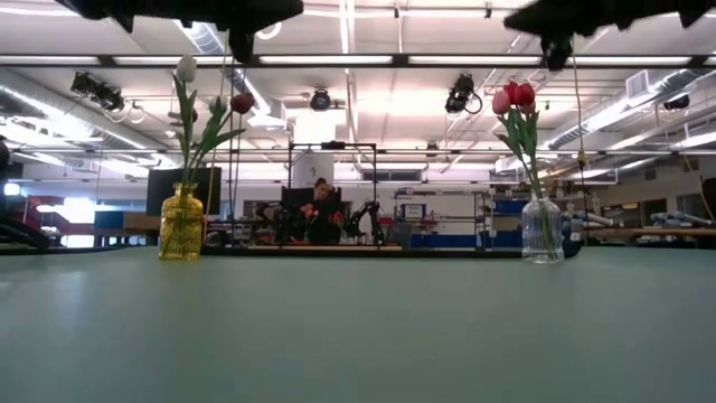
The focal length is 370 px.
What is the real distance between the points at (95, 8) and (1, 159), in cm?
20.4
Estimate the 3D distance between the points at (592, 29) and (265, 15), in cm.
39.6
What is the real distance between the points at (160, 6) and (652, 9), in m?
0.57
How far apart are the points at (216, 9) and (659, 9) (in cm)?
51.2
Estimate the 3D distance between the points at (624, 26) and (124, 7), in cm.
59.2
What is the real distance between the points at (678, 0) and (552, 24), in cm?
13.7
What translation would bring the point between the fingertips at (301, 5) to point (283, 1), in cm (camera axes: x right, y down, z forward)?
-2.0, 0.3, -1.3
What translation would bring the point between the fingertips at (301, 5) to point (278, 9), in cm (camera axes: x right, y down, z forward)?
-2.6, 1.3, -1.4
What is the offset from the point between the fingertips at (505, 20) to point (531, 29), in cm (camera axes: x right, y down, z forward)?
3.1, 1.2, -0.3
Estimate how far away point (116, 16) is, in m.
0.41
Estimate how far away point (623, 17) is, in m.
0.42
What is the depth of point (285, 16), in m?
0.46
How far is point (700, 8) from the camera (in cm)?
40.4
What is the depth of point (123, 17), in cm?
42.1
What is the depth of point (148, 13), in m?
0.44
